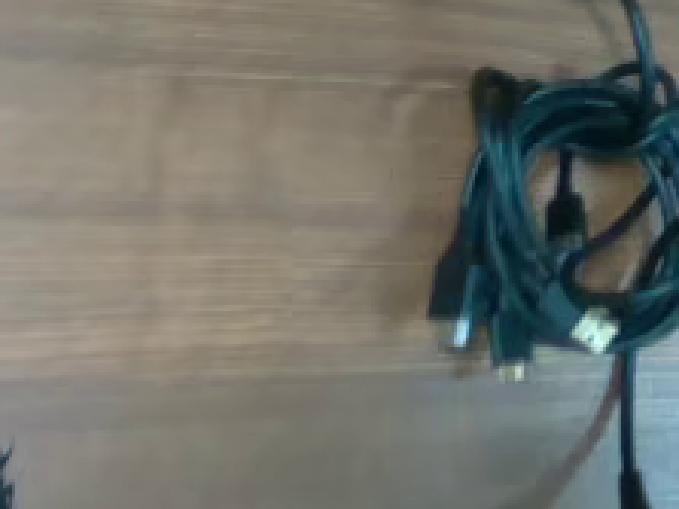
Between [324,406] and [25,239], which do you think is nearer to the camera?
[25,239]

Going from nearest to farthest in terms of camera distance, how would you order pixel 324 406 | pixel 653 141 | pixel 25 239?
1. pixel 25 239
2. pixel 324 406
3. pixel 653 141

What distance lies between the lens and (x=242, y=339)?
35.2 cm

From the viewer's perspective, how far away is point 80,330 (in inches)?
13.24

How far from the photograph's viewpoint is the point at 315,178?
0.365 metres

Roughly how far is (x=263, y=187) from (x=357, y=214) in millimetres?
36

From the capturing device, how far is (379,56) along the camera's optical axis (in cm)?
37.7

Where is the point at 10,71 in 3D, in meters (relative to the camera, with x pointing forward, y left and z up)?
(0.336, 0.106, 0.060)

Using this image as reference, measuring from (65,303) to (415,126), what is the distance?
14.0 centimetres

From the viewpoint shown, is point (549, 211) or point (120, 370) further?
point (549, 211)

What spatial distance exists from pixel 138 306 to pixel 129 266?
0.013 meters

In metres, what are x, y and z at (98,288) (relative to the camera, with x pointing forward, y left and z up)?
(0.339, 0.077, -0.010)

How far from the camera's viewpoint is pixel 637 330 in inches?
14.97

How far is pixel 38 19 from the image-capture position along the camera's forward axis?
33.9cm

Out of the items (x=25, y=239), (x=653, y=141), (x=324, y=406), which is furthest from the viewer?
(x=653, y=141)

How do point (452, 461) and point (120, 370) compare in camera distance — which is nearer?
point (120, 370)

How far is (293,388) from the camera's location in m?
0.356

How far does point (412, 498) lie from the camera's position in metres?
0.367

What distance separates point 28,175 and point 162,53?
0.060 m

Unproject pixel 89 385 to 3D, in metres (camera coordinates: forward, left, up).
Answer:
(0.336, 0.078, -0.041)

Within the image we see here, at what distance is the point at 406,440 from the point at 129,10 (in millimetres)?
181

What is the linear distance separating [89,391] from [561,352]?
17.6 centimetres

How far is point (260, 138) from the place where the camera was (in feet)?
1.181
